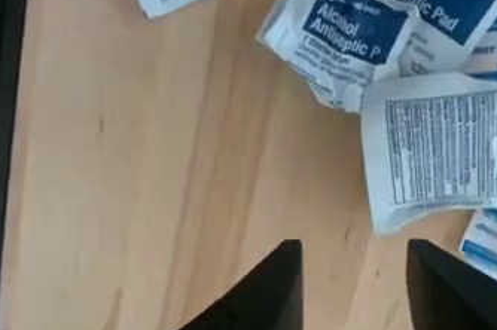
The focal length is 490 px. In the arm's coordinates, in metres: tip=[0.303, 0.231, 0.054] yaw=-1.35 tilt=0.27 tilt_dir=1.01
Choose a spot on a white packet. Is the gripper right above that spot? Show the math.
White packet: at (453, 141)
Spot straight below the gripper: (382, 215)
Error right in the image ~ 0.021 m
Error up in the image ~ 0.024 m
Image right, in the arm's axes = (cos(yaw), sin(yaw)) = (cos(-1.35), sin(-1.35)) = (0.219, -0.976)
Image up, in the arm's axes = (-sin(yaw), cos(yaw)) = (0.976, 0.219)
Move = error right * image right + error up * image up = 0.021 * (0.219, -0.976) + 0.024 * (0.976, 0.219) = (0.028, -0.015) m
Goal = tip + move = (0.303, 0.231) + (0.028, -0.015) = (0.331, 0.216) m
Distance to move = sqrt(0.028**2 + (-0.015)**2) = 0.032 m
Lined up (within 0.02 m)? 0.032 >= 0.02, so no
